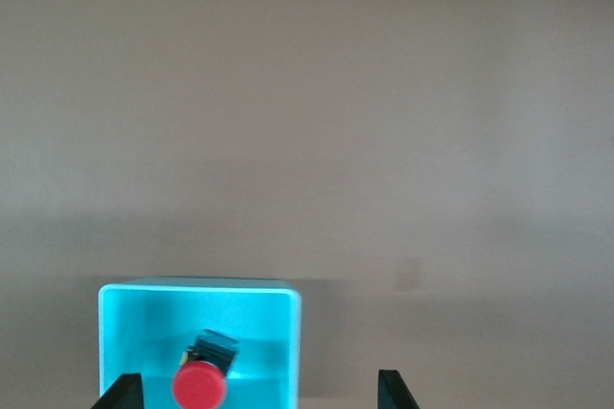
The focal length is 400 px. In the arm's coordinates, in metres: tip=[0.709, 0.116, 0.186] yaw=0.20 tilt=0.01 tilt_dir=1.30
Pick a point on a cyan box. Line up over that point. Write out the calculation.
Cyan box: at (265, 312)
Spot straight below the gripper: (275, 284)
Offset right in the picture ≈ -0.010 m
Offset up in the picture ≈ -0.028 m
Picture right, in the arm's axes = (cos(yaw), sin(yaw)) = (cos(0.20), sin(0.20)) = (0.980, 0.199)
Picture up, in the arm's axes = (-sin(yaw), cos(yaw)) = (-0.199, 0.980)
Move = offset right * picture right + offset up * picture up = -0.010 * (0.980, 0.199) + (-0.028) * (-0.199, 0.980) = (-0.004, -0.029) m
Target = tip + move = (0.709, 0.116) + (-0.004, -0.029) = (0.705, 0.087) m
Distance to move = sqrt((-0.004)^2 + (-0.029)^2) = 0.029 m
Lined up before moving (within 0.02 m)? 0.029 >= 0.02, so no
